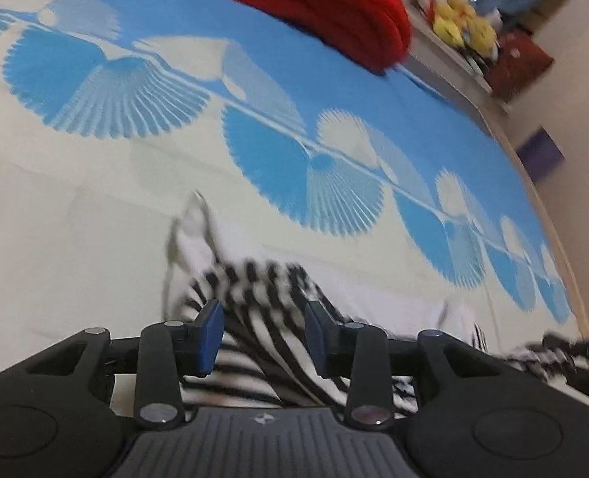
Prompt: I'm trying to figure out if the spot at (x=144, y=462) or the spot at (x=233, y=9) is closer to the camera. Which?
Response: The spot at (x=144, y=462) is closest.

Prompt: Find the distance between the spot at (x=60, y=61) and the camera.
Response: It's about 31.0 centimeters away.

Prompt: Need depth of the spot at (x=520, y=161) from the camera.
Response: I'd estimate 143.1 centimeters.

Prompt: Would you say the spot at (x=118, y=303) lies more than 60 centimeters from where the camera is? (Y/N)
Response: N

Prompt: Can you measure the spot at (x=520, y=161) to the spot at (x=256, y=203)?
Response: I'd say 156.1 centimeters.

